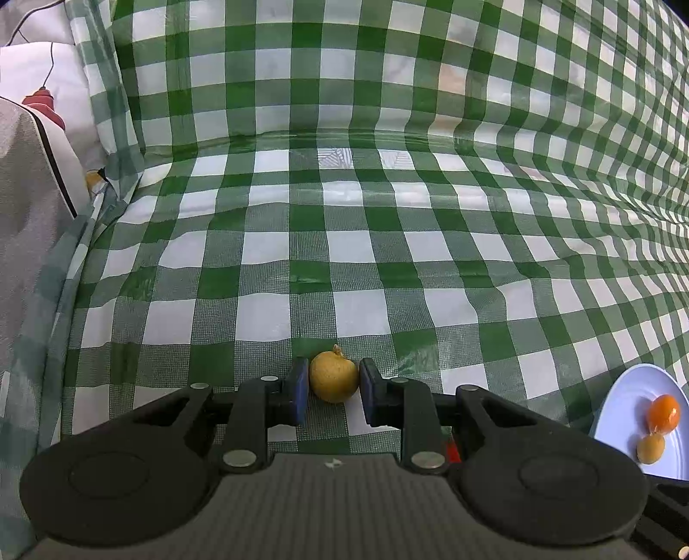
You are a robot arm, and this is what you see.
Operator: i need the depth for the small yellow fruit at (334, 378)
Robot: Approximately 5.4 in.
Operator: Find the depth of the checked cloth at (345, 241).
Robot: Approximately 9.2 in.
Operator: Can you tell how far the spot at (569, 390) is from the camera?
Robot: Approximately 7.1 in.
